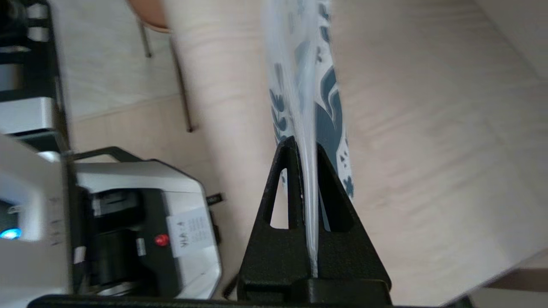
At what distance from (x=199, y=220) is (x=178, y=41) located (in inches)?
20.99

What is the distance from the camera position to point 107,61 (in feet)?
3.837

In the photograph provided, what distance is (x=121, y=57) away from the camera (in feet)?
3.882

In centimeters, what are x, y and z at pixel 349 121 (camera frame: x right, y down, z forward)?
(6.6, -3.2, 25.1)

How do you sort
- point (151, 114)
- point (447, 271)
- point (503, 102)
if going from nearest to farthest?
1. point (447, 271)
2. point (503, 102)
3. point (151, 114)

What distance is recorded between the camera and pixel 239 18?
0.927 feet

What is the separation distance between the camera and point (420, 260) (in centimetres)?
19.3

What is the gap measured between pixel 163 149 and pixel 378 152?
0.957 metres

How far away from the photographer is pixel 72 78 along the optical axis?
1.123 m

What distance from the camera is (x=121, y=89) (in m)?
1.122

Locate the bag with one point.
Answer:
(305, 98)

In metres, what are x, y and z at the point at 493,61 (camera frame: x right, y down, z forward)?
(0.232, -0.102, 0.295)

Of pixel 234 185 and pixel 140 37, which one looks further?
pixel 140 37

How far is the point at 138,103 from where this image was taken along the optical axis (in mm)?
1104

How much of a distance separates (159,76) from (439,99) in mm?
1148

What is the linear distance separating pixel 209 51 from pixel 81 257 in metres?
0.319

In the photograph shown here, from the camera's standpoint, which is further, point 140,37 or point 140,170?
point 140,37

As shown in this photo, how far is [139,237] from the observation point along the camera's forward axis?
2.290 ft
